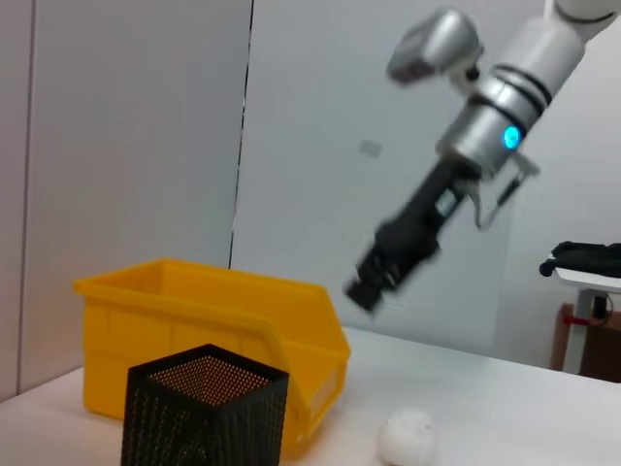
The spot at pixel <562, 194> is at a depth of 255.6 centimeters.
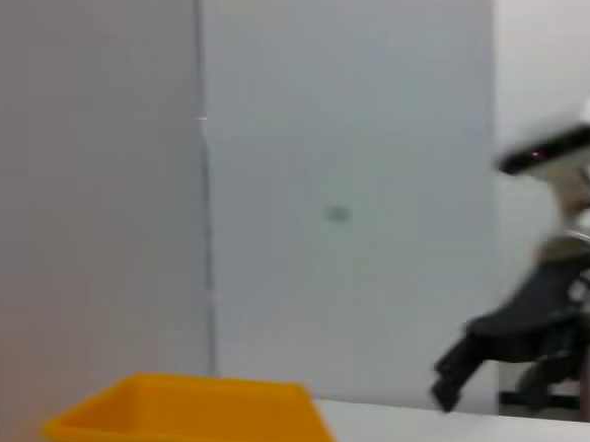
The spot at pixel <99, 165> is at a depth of 65.5 centimeters.
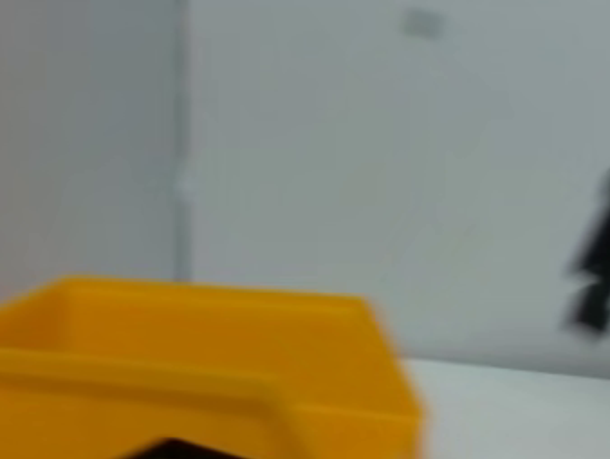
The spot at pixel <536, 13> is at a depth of 81.7 centimeters.
